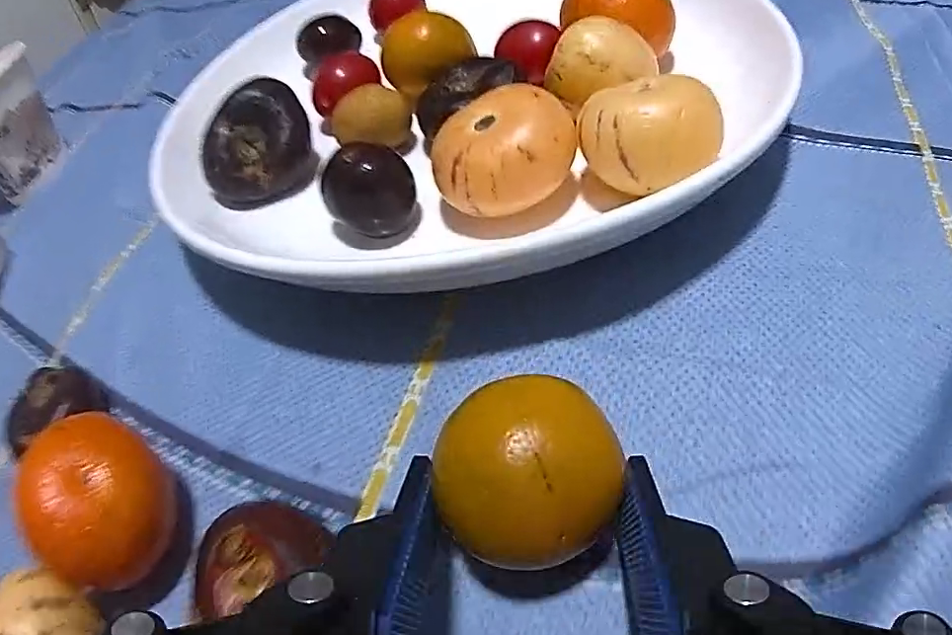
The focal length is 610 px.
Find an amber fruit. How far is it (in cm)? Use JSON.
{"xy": [528, 473], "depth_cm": 10.0}
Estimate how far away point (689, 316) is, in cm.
16.5
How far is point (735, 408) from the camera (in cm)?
14.6
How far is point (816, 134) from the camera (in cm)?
20.9
